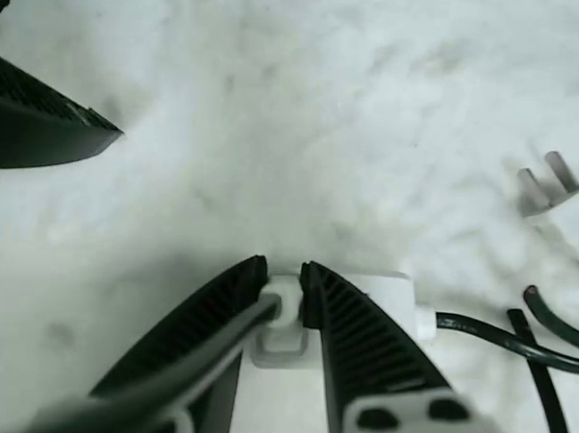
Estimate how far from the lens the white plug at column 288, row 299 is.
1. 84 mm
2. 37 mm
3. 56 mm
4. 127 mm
4
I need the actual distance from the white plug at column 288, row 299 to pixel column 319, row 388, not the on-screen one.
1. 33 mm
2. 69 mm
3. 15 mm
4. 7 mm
1
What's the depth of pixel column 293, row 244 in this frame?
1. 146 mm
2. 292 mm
1
